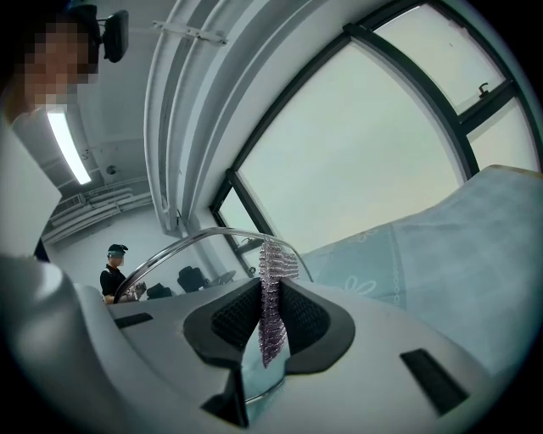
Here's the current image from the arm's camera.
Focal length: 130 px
Q1. Looking at this photo, what's the depth of the spot at x=222, y=143 in inches? Tell me briefly.
A1. Maybe 39.7 inches.

Q2. Tell me how far into the scene the spot at x=341, y=193 sits, measured from the camera. (Unit: inches) Tell me briefly.
A2. About 33.3 inches.

Q3. quick check: the spot at x=232, y=184 or the spot at x=383, y=268 closer to cam? Answer in a sentence.
A3. That's the spot at x=383, y=268.

